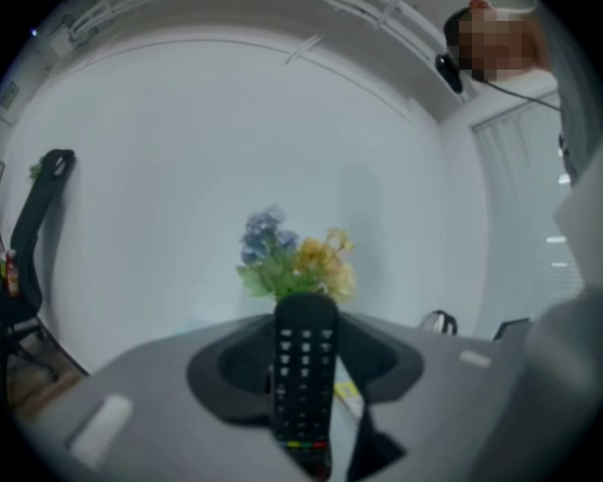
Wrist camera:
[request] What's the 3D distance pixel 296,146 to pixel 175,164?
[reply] approximately 0.452 m
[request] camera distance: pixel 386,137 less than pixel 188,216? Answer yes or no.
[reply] no
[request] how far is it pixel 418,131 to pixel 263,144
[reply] approximately 1.106 m
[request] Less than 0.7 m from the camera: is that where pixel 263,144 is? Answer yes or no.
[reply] yes
